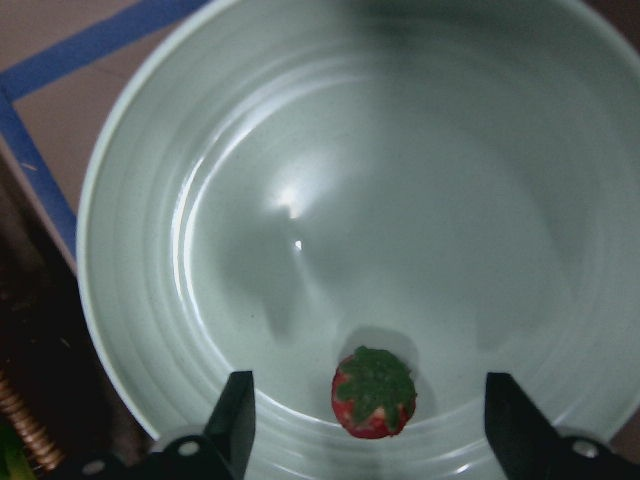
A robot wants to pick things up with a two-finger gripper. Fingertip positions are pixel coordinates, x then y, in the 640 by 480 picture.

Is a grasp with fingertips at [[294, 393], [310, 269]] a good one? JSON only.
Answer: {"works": false, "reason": "misses"}

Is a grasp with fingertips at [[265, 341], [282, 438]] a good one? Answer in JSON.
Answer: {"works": false, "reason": "misses"}

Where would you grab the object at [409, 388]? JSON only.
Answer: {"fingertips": [[354, 446], [378, 310]]}

